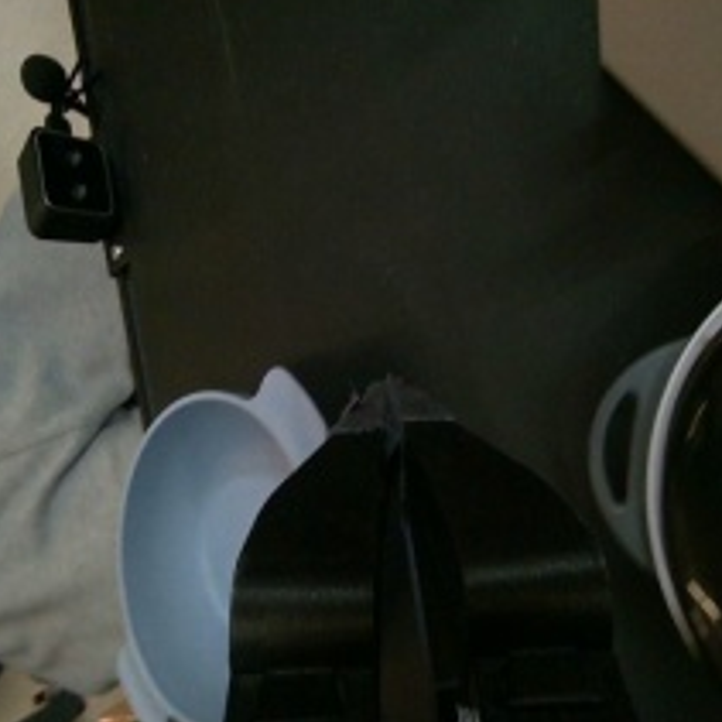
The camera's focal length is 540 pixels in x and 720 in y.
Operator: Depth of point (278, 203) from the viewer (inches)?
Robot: 13.1
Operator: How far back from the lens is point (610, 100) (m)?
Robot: 0.254
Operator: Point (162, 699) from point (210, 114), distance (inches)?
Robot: 10.6
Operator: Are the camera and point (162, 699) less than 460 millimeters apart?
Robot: Yes
